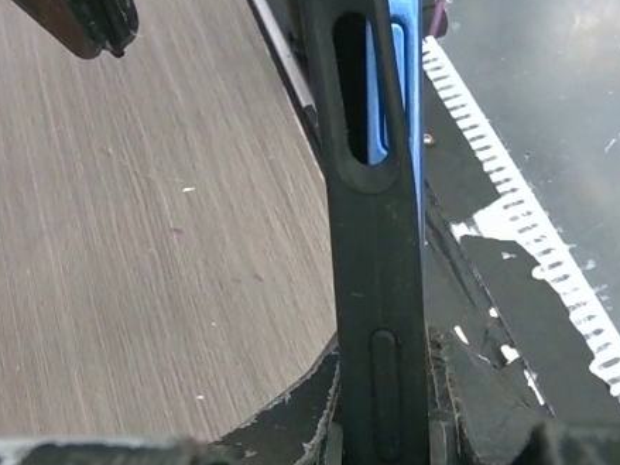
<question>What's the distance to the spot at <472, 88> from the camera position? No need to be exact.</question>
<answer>0.49 m</answer>
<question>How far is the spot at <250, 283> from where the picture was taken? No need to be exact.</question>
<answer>0.43 m</answer>
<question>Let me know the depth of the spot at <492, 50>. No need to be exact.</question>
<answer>0.51 m</answer>
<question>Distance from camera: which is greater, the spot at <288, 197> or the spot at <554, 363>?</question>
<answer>the spot at <288, 197></answer>
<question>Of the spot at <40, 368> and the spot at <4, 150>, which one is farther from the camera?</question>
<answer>the spot at <4, 150></answer>
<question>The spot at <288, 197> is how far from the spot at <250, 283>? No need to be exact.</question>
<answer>0.07 m</answer>
